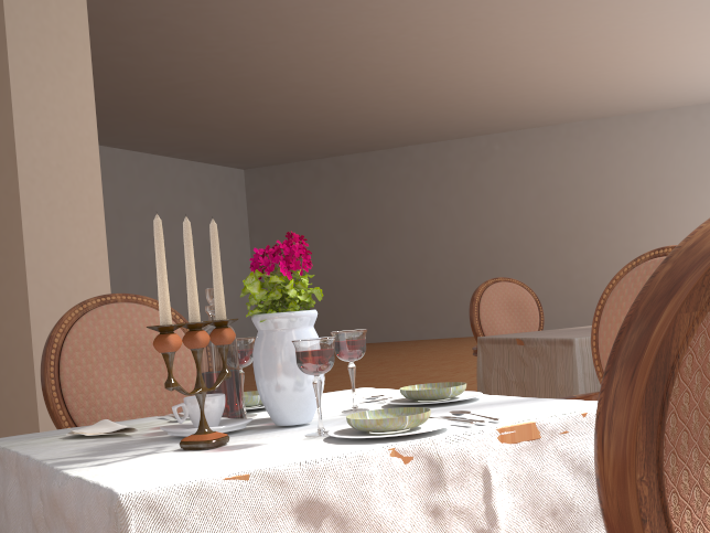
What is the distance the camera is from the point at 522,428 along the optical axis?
4.41 ft

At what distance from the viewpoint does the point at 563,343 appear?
3.43 metres

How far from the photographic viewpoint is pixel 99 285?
5848 millimetres

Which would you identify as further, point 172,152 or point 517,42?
point 172,152

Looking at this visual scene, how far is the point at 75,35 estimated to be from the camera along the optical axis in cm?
588

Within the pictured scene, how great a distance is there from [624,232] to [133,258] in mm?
9161

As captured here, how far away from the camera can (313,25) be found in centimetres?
1116

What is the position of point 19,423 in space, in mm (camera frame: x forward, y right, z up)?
(5371, -1799, -845)

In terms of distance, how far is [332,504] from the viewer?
46.3 inches

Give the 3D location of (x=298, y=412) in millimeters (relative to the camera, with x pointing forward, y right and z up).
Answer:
(1494, -86, -222)

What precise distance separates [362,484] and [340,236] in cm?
1975

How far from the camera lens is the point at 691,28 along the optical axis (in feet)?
40.3

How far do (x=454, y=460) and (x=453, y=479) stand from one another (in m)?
0.02

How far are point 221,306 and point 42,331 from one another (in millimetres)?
4254

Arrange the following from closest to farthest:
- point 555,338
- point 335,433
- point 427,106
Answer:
1. point 335,433
2. point 555,338
3. point 427,106

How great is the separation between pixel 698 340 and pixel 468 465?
60 cm

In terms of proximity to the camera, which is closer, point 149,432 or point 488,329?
point 149,432

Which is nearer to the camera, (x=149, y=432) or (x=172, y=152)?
(x=149, y=432)

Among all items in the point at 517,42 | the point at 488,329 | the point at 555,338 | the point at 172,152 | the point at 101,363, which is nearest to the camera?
the point at 101,363

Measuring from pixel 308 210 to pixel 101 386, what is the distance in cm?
1903

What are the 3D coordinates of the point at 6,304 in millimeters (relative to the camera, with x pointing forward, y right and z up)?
(5405, -1870, -205)

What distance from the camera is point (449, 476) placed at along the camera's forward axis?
1.26 metres

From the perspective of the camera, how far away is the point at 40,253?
5.45m
